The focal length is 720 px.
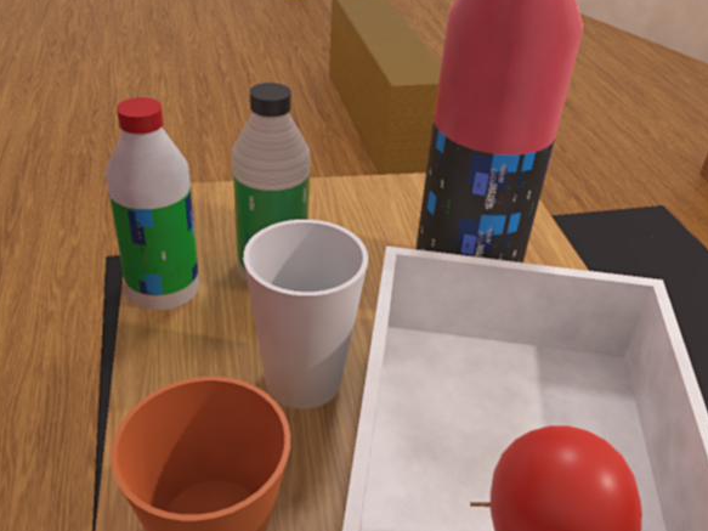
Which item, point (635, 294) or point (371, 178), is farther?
point (371, 178)

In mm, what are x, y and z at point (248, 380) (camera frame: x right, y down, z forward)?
(-76, 83, 519)

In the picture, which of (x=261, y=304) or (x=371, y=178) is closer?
(x=261, y=304)

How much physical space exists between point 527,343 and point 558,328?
0.027 metres

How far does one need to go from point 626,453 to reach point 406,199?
0.330 meters

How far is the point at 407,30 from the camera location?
84.47 inches

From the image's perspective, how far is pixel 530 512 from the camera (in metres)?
0.330

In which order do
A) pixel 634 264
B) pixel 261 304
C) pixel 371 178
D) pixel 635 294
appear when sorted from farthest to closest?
pixel 371 178 → pixel 634 264 → pixel 635 294 → pixel 261 304

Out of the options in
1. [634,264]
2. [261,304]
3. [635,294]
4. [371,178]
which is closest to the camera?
[261,304]

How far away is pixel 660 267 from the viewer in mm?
656

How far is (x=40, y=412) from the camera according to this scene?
1.331 meters

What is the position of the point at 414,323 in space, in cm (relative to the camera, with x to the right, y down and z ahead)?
(4.7, 4.5, 56.2)

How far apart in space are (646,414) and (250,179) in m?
0.327

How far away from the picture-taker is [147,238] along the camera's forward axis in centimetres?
52.9

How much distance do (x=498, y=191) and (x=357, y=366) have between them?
6.45 inches

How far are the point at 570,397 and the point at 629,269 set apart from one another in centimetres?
18.7

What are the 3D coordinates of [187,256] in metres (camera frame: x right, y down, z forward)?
(-0.128, -0.007, 0.558)

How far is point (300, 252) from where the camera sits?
0.493 m

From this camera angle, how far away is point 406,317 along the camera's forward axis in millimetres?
560

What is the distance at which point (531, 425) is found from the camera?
0.498m

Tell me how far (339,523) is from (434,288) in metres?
0.185

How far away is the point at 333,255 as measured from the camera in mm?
489
